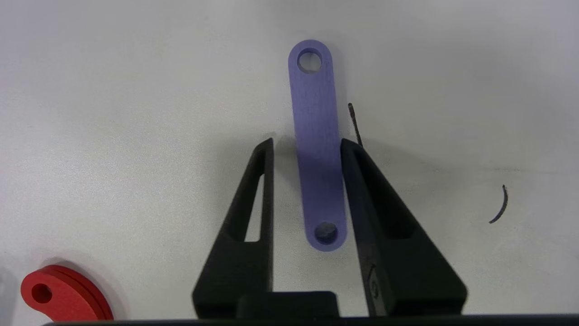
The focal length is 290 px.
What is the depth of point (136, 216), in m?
0.136
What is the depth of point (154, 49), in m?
0.129
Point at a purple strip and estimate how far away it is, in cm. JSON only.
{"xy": [310, 85], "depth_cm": 11.8}
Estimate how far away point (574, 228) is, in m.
0.127
